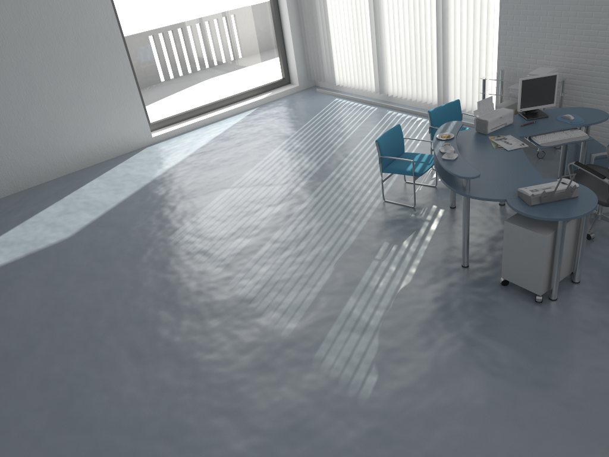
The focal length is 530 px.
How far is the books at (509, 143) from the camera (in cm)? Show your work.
Edge pixels: (490, 138), (528, 146)
Actual span ≈ 35.2 cm
Span in pixels = sqrt((528 - 490)^2 + (146 - 138)^2) = 39 px
Distance = focal length * actual span / span in pixels = 530 * 35.2 / 39 = 478.4 cm
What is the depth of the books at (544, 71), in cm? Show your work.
Edge pixels: (527, 74), (557, 71)
Actual span ≈ 33.3 cm
Span in pixels = sqrt((557 - 527)^2 + (74 - 71)^2) = 30 px
Distance = focal length * actual span / span in pixels = 530 * 33.3 / 30 = 588.3 cm
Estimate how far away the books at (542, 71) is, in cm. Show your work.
Edge pixels: (529, 72), (557, 70)
Actual span ≈ 31.5 cm
Span in pixels = sqrt((557 - 529)^2 + (72 - 70)^2) = 28 px
Distance = focal length * actual span / span in pixels = 530 * 31.5 / 28 = 596.2 cm
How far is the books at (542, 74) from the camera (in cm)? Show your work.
Edge pixels: (528, 73), (553, 73)
Actual span ≈ 27.4 cm
Span in pixels = 553 - 528 = 25 px
Distance = focal length * actual span / span in pixels = 530 * 27.4 / 25 = 580.9 cm
